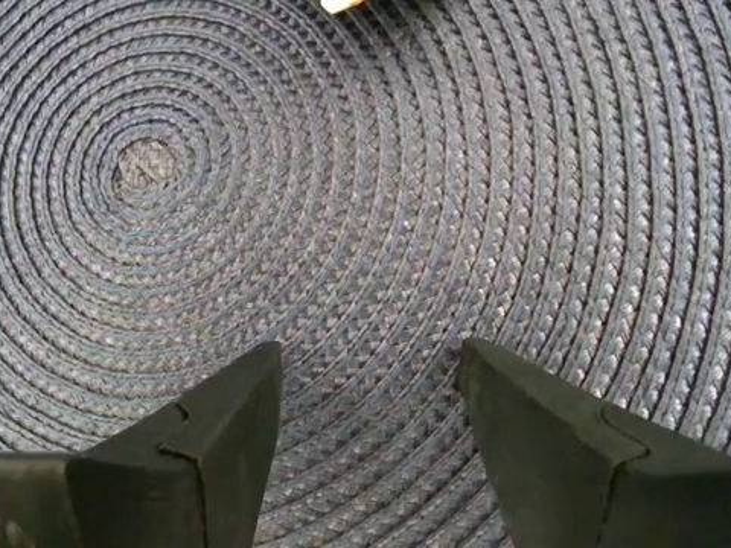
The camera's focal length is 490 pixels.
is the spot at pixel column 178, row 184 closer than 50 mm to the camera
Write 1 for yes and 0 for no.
0
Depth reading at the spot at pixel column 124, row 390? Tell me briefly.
Maybe 116 mm.
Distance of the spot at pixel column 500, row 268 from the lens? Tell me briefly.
Depth: 113 mm.
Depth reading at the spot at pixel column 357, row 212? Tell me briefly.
Approximately 115 mm.
